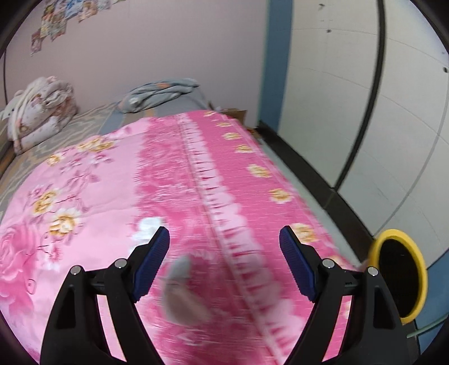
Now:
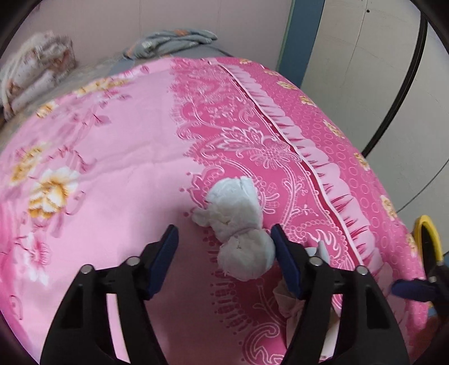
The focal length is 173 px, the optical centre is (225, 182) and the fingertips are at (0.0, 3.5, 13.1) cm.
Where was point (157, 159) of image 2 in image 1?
[119, 207]
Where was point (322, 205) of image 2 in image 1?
[210, 234]
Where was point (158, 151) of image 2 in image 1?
[121, 203]
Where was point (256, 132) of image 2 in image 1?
[180, 187]
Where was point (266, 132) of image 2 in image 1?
[188, 186]
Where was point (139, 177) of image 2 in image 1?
[109, 217]
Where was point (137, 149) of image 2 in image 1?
[111, 201]
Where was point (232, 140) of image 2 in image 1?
[163, 194]
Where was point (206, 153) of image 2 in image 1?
[145, 203]
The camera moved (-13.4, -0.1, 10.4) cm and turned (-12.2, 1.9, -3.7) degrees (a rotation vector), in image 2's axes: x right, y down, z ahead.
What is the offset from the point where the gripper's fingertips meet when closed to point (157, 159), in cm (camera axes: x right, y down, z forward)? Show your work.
In image 1: (119, 207)
Lens distortion: too large to triangulate
Depth by eye: about 16.8 cm
Right of the camera: about -7.0 cm
Down from the camera: about -2.4 cm
Offset = (right, down, depth) - fingertips = (-7.0, -2.4, 16.8) - (0.0, 3.5, 13.1) = (-7.0, -5.9, 3.7) cm
Is that point where the fingertips would close? no
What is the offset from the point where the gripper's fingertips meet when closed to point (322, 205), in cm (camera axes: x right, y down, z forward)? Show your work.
In image 1: (210, 234)
Lens distortion: too large to triangulate
Depth by eye: about 15.4 cm
Right of the camera: about 9.8 cm
Down from the camera: about 2.3 cm
Offset = (right, down, depth) - fingertips = (9.8, 2.3, 15.4) - (0.0, 3.5, 13.1) = (9.8, -1.2, 2.3) cm
Is that point where the fingertips would close? no
